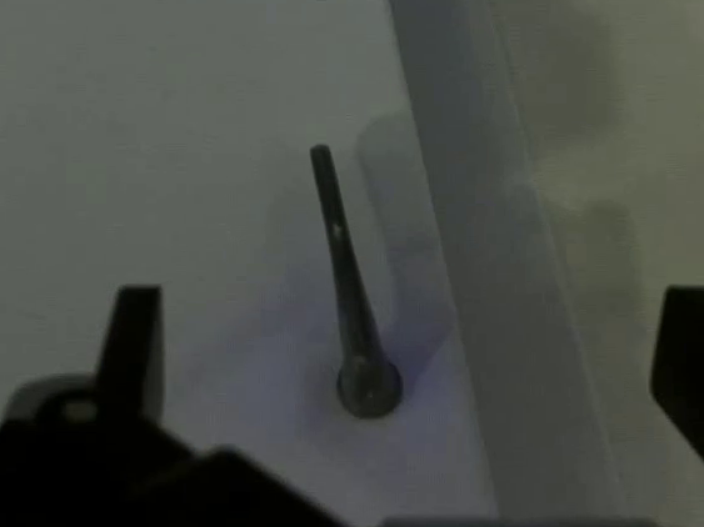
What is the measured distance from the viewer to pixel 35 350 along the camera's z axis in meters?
0.239

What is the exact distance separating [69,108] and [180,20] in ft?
0.141

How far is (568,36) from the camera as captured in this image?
37.5 centimetres

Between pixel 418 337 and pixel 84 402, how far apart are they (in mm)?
131

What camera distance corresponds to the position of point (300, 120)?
10.15 inches

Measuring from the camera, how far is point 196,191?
0.827 ft

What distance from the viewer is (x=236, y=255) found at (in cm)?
24.5

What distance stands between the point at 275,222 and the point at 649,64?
19.3cm

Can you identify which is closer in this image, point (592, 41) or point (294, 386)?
point (294, 386)

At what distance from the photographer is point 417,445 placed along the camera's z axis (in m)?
0.227

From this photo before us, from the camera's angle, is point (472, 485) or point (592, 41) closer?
point (472, 485)

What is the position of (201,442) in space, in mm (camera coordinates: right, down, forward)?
(-38, 45, 228)

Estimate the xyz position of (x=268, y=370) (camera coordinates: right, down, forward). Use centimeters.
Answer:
(-2.2, 2.7, 23.4)

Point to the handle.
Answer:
[350,276]

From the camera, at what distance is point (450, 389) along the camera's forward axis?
0.760 ft

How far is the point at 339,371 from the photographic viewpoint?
233 millimetres
